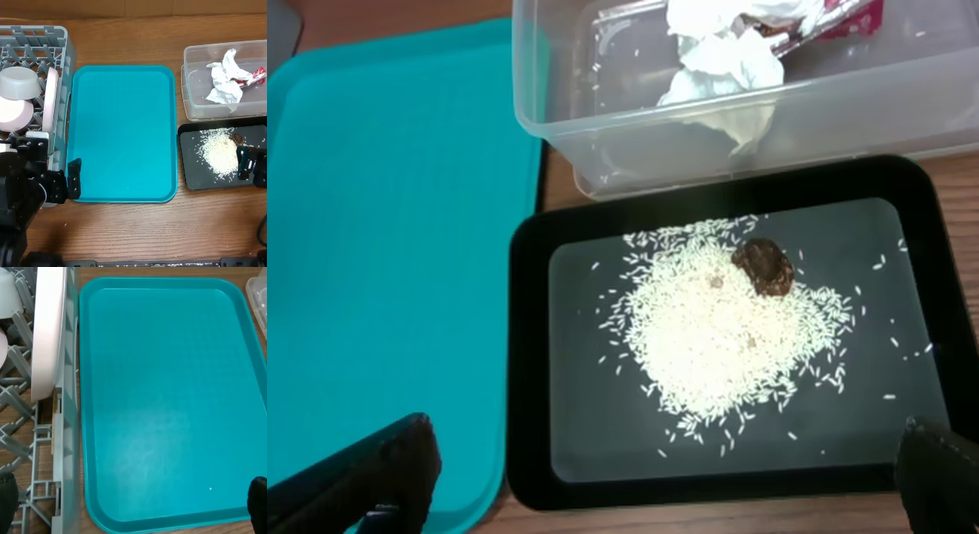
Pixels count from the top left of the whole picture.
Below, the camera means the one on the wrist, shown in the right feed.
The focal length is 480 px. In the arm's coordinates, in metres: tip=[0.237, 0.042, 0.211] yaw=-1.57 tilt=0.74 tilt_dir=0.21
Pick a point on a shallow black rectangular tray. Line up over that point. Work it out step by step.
Shallow black rectangular tray: pixel (926, 297)
Where the gripper would land: (731, 419)
Error right in the picture ≈ 0.124 m
Error up in the picture ≈ 0.073 m
Picture right, in the arm's axes = (cos(yaw), sin(yaw)) = (cos(-1.57), sin(-1.57)) = (0.001, -1.000)
Picture up, in the arm's axes = (-sin(yaw), cos(yaw)) = (1.000, 0.001)
Move = error right * picture right + error up * picture up = 0.124 * (0.001, -1.000) + 0.073 * (1.000, 0.001) = (0.073, -0.124) m
New position = tip + move = (0.237, 0.042) + (0.073, -0.124) = (0.310, -0.082) m
Distance to move = sqrt(0.073^2 + (-0.124)^2) = 0.144 m
Lined up before the move (within 0.02 m)? 0.144 >= 0.02, so no
